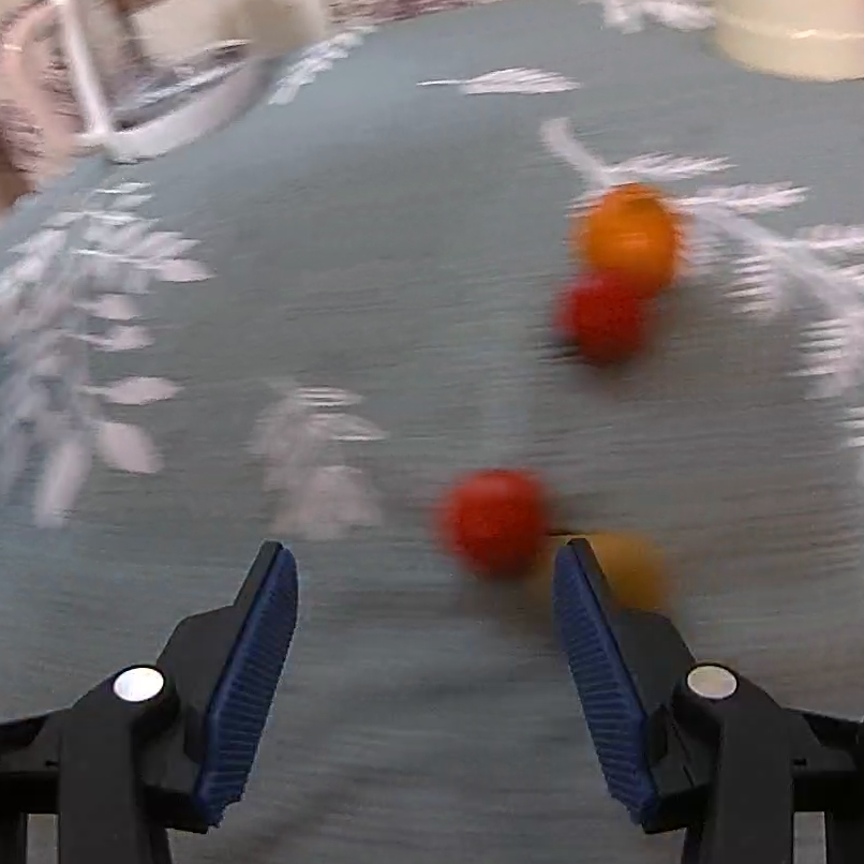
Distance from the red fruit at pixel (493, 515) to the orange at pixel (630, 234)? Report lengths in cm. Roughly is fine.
They're about 11 cm apart.
